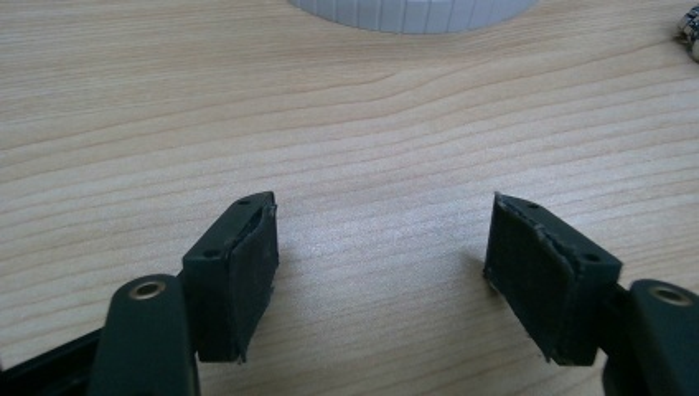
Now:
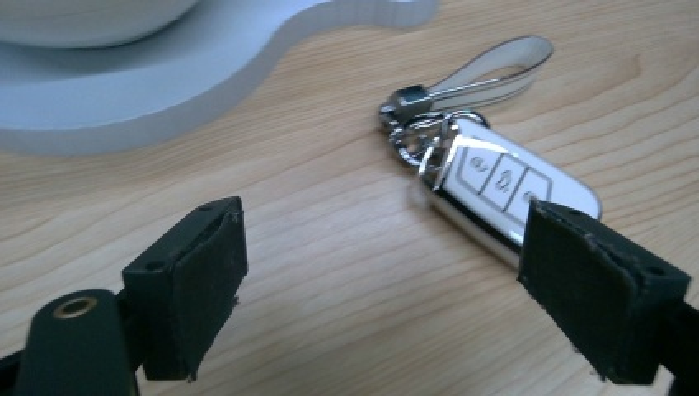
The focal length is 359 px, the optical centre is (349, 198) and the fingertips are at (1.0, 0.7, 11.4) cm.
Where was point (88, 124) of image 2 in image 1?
out of view
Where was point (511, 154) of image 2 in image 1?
out of view
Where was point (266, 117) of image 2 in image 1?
[557, 21]
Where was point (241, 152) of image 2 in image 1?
[542, 44]
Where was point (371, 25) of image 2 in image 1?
out of view
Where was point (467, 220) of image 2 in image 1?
out of view
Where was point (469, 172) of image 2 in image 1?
out of view
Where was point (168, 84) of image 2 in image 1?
out of view
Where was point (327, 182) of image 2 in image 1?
[631, 75]
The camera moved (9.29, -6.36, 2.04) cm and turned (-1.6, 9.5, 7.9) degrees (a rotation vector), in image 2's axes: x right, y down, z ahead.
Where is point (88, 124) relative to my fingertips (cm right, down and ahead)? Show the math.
Same point in image 1: out of view, so can't triangulate
Estimated depth ≈ 13.1 cm
Right of the camera ≈ -9.7 cm
Down from the camera ≈ -2.7 cm
Offset = (right, down, depth) - fingertips = (-9.7, -2.7, 13.1) - (1.0, 0.7, 11.4) = (-10.7, -3.4, 1.7) cm
Would closing now pinch that exact spot? no
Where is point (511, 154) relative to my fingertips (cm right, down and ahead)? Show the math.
Same point in image 1: out of view, so can't triangulate
Estimated depth ≈ 13.2 cm
Right of the camera = (x - centre x) * depth / focal length = (511 - 349) * 13.2 / 359 = 6.0 cm
Down from the camera = (y - centre y) * depth / focal length = (154 - 198) * 13.2 / 359 = -1.6 cm
Offset = (right, down, depth) - fingertips = (6.0, -1.6, 13.2) - (1.0, 0.7, 11.4) = (5.0, -2.3, 1.8) cm
Would closing now pinch that exact spot? no
